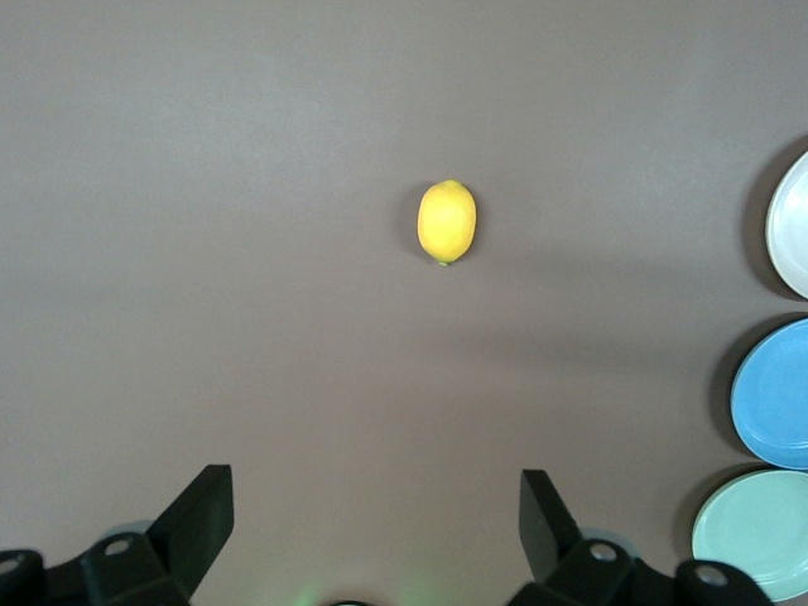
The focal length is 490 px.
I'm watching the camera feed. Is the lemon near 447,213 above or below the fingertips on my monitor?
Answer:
In the photo, the lemon near 447,213 is above the fingertips.
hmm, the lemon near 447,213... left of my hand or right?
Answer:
The lemon near 447,213 is positioned to the gripper's right.
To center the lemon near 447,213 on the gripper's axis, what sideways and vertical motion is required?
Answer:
Aligning the claw with the lemon near 447,213 in the gripper's own frame takes 2.0 inches to the right and 5.1 inches up.
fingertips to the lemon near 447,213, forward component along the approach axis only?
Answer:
In the gripper's forward direction, the gap from the tips to the lemon near 447,213 measures 14.1 inches.
